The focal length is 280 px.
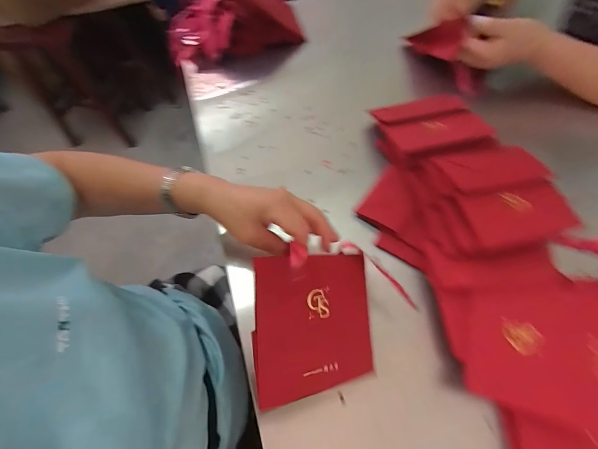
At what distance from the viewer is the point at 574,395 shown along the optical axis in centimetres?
27.6

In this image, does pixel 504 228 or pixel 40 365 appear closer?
pixel 40 365

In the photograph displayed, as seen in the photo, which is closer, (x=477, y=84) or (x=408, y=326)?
(x=408, y=326)

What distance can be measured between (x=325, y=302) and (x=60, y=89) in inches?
72.82

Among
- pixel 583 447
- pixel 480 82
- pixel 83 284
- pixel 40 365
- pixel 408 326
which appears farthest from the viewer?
pixel 480 82

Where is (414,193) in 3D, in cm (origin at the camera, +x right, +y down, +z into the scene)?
(16.0, -4.2, 38.8)

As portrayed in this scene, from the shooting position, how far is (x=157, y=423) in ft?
0.757

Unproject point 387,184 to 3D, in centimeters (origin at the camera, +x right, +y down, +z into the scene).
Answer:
(13.0, -5.8, 41.2)

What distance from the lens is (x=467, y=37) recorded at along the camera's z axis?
49.0 centimetres

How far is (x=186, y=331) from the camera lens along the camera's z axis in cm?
34.2

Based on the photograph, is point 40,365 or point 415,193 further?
point 415,193

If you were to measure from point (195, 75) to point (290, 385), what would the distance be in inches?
24.52

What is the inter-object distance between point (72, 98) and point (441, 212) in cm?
186.9

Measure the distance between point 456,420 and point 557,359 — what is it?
17.4 cm

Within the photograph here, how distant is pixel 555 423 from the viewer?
26.9cm

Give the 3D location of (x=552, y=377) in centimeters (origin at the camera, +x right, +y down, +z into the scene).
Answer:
(25.7, 15.5, 28.3)

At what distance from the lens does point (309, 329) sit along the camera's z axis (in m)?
0.284

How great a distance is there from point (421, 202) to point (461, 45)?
33.4 centimetres

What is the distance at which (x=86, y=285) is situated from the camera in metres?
0.232

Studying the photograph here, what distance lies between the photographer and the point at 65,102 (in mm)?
1482

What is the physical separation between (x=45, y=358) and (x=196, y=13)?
66.4cm

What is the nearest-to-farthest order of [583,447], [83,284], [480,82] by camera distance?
[83,284], [583,447], [480,82]

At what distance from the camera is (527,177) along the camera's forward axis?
36.6cm
